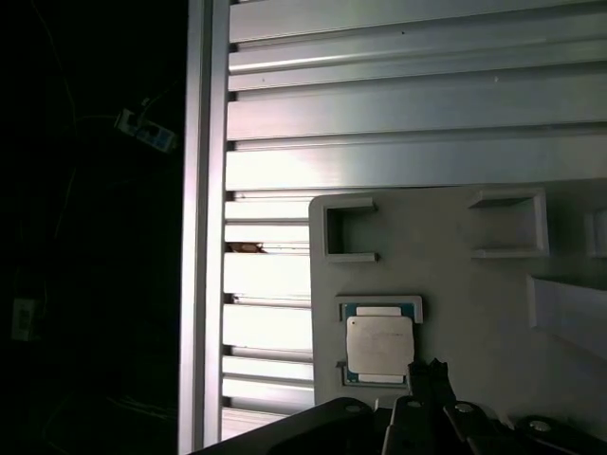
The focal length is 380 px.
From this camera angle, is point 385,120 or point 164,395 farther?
point 164,395

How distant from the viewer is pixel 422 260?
245 mm

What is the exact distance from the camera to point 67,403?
1356 millimetres

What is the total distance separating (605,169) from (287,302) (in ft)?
0.716

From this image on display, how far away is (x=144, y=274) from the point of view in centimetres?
129.4

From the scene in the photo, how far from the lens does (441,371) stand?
0.443 feet

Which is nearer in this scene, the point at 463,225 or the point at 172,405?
the point at 463,225

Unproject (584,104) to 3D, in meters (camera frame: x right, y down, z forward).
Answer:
(0.173, -0.080, 0.228)

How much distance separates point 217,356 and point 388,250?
149mm

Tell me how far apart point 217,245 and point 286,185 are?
70 millimetres

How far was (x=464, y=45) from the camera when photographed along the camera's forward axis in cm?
24.9

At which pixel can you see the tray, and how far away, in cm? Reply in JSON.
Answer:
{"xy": [466, 284], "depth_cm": 23.7}

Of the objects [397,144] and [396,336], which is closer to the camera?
[396,336]

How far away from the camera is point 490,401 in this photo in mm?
229

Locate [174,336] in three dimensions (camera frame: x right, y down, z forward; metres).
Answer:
(-0.425, 0.343, 1.256)

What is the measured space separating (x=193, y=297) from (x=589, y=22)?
0.320 m

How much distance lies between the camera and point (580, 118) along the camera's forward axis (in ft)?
0.748

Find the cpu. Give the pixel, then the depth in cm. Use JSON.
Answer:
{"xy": [380, 347], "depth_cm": 23.6}

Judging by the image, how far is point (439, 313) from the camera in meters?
0.240
